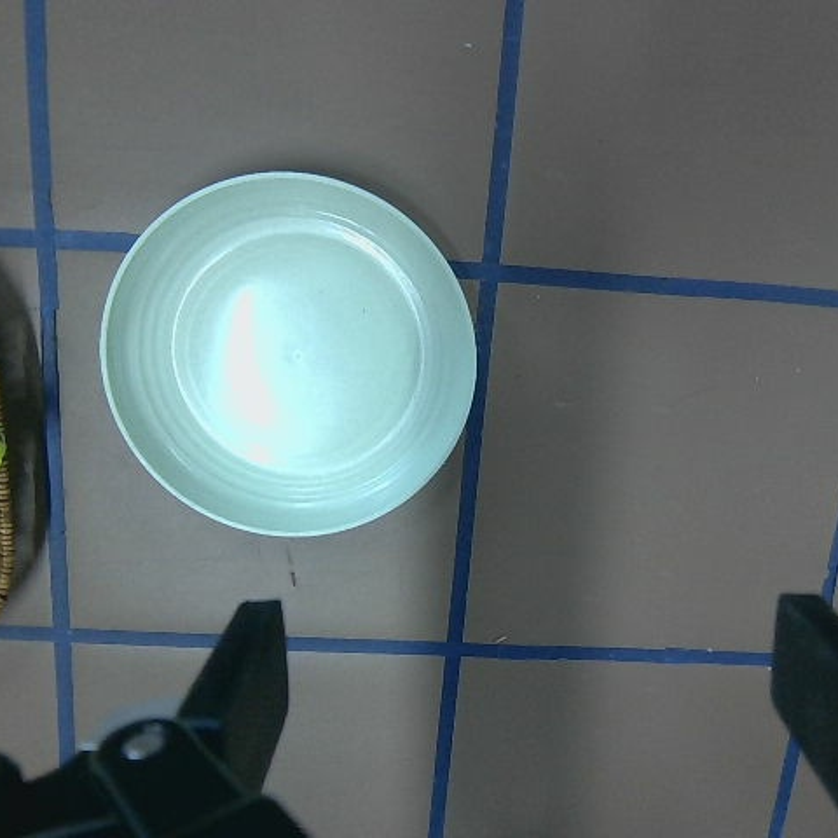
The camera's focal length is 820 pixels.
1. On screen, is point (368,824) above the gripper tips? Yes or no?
No.
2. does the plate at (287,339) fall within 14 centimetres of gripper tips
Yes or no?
No.
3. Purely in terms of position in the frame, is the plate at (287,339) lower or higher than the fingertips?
Higher.
